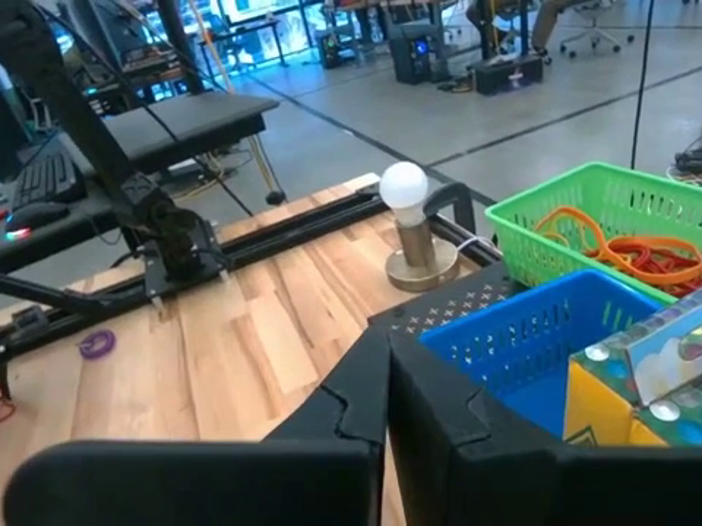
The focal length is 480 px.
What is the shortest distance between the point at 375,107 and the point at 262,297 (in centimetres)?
433.1

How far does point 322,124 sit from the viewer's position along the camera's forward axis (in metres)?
4.570

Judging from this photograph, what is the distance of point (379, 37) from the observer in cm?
615.2

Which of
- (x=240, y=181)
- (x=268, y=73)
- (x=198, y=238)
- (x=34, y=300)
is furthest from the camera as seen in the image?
(x=268, y=73)

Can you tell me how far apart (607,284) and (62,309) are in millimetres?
721

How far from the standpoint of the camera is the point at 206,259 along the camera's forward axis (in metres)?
0.754

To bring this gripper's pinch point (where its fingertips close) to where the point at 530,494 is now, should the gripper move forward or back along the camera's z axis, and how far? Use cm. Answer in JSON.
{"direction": "back", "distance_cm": 6.9}

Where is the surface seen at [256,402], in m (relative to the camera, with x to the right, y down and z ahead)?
(-0.100, 0.148, 0.499)

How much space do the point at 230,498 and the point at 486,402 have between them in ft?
0.152

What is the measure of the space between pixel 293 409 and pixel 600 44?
18.012ft

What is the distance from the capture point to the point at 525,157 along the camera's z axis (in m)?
2.962

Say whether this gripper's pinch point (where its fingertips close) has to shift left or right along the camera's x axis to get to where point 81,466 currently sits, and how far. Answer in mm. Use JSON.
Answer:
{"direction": "left", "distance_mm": 29}

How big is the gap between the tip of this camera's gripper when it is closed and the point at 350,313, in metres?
0.489

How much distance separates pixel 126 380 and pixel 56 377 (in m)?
0.116

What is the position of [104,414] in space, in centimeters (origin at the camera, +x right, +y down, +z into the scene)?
(-28.2, 17.3, 53.6)

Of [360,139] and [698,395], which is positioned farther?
[360,139]

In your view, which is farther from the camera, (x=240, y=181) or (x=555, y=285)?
(x=240, y=181)

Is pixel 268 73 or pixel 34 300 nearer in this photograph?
pixel 34 300

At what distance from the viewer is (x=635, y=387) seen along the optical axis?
0.134m

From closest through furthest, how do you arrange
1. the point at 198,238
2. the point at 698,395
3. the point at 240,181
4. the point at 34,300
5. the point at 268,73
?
the point at 698,395
the point at 34,300
the point at 198,238
the point at 240,181
the point at 268,73

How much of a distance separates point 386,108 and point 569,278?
4.541m

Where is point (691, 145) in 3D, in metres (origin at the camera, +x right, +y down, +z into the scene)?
(1.853, -0.641, 2.580)

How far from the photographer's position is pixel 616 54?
14.532 feet

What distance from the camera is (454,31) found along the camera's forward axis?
5.147 metres

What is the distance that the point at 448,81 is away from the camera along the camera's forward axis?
4837 mm

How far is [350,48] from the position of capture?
19.891 feet

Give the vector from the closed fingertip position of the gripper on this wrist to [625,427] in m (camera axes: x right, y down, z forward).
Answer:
(0.071, 0.029, 0.029)
